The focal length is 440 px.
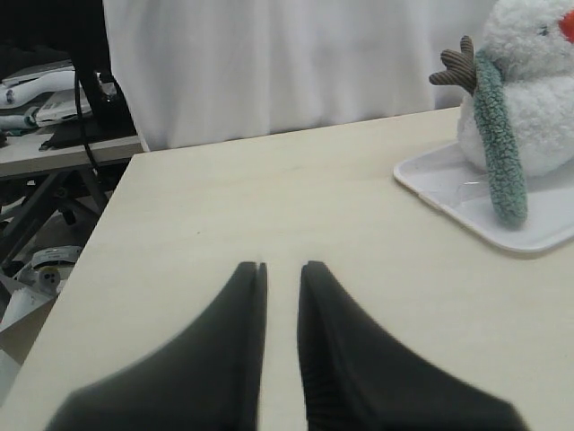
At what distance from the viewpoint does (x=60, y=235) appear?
1.650 metres

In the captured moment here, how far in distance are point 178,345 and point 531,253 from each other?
0.401 metres

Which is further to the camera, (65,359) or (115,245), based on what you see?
(115,245)

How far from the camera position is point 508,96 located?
1.511ft

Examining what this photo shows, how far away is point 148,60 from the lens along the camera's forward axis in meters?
0.644

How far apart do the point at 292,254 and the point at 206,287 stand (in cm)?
9.0

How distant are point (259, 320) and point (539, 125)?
44.0 cm

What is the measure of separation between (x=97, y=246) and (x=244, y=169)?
0.216 m

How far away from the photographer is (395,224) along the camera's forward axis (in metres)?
0.462

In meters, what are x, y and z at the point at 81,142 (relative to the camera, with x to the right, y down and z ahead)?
(-0.357, -0.093, 0.779)

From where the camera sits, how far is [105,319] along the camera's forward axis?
1.336ft

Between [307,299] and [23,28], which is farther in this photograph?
[23,28]

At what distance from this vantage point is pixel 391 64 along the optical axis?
670mm

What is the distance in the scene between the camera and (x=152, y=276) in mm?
450

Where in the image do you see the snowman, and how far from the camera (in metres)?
(538,98), 0.448 metres

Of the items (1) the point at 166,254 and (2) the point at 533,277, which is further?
(1) the point at 166,254

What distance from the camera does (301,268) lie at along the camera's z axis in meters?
0.418

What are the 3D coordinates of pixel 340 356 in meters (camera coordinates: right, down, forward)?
(0.009, 0.026, 0.072)
